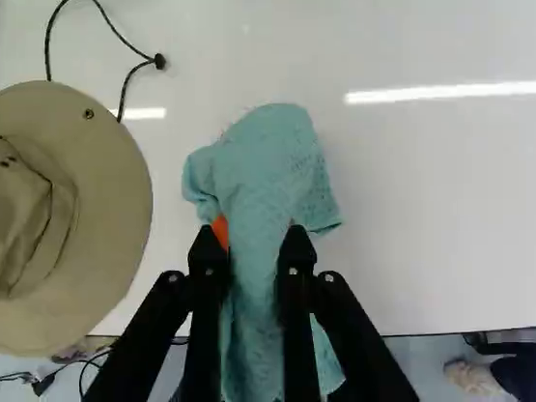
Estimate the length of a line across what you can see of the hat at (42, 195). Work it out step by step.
True size ≈ 32.9 cm
Endpoints: (42, 81), (42, 357)
Size in pixels = 357 − 81 = 276 px
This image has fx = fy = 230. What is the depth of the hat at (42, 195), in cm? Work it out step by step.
Depth = focal length × true size / size in pixels = 230 × 32.9 / 276 = 27.4 cm
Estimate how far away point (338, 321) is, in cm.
10.6
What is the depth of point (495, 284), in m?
0.222
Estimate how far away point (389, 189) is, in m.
0.244
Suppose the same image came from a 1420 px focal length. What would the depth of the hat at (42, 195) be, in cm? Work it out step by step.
Depth = focal length × true size / size in pixels = 1420 × 32.9 / 276 = 169.3 cm
